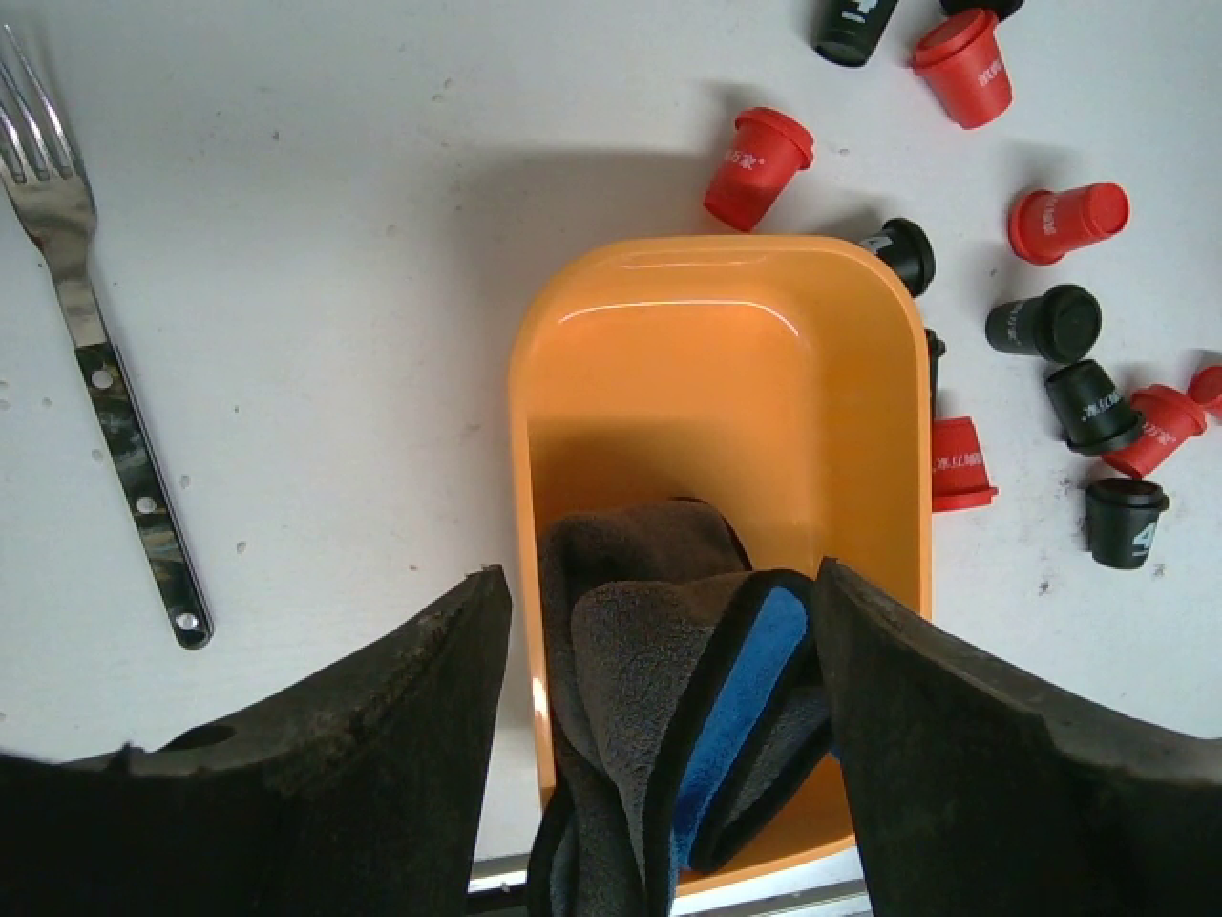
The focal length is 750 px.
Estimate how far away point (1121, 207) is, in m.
0.34
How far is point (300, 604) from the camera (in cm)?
29.5
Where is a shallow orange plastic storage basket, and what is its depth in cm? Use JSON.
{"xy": [745, 373], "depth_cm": 33.3}
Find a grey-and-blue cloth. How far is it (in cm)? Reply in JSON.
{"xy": [684, 682], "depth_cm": 22.5}
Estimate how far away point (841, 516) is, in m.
0.34
